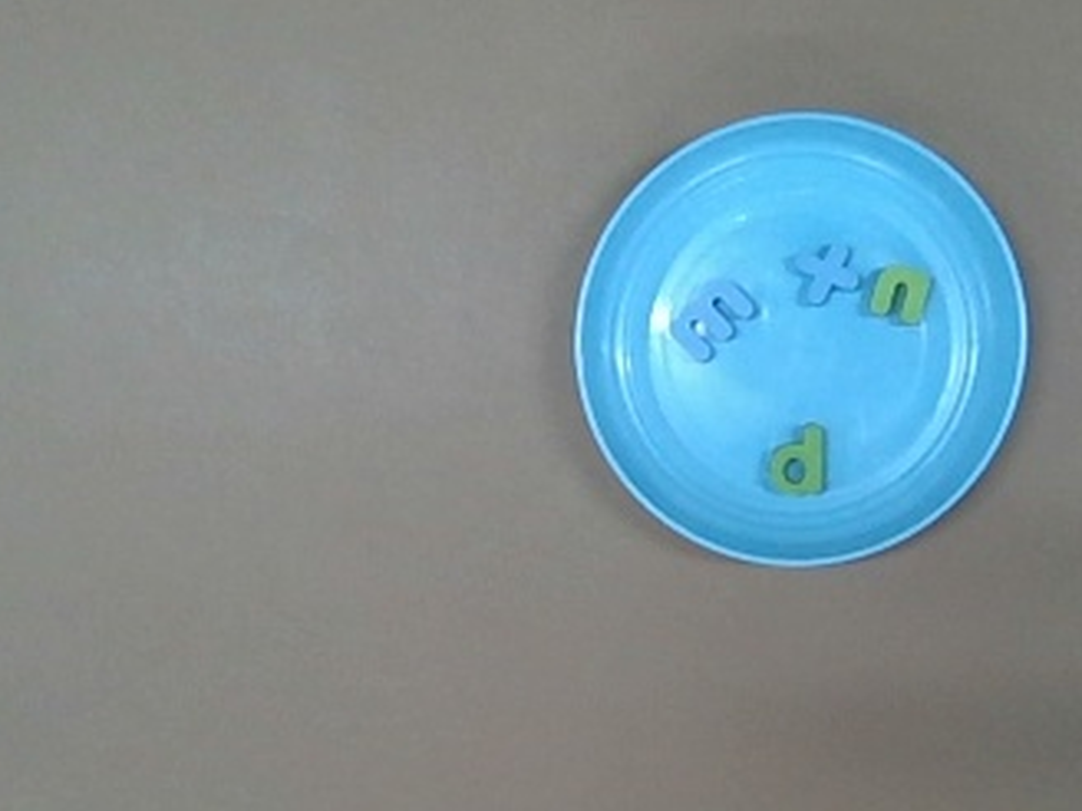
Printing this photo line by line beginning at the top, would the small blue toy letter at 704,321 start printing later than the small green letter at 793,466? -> no
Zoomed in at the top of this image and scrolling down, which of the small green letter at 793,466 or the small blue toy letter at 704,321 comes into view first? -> the small blue toy letter
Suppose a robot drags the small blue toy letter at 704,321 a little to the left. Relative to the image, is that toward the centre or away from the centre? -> toward the centre
